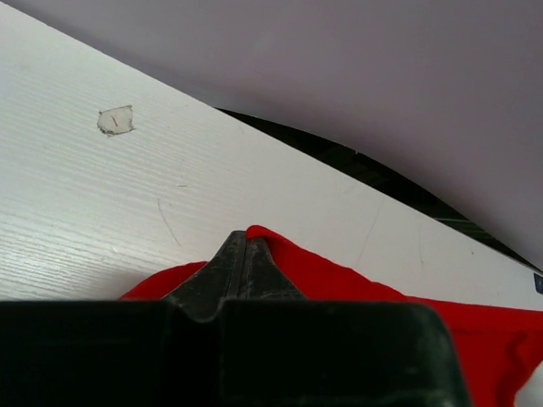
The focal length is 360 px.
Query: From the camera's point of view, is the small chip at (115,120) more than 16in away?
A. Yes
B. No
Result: B.
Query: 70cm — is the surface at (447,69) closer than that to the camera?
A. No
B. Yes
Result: B.
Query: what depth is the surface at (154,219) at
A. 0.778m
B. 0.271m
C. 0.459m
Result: B.
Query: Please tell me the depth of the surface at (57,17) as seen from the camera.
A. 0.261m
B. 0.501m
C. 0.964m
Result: A.
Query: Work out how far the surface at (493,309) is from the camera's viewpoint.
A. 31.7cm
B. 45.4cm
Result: B.
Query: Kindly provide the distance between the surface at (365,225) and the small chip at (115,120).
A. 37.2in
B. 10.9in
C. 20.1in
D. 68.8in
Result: B.
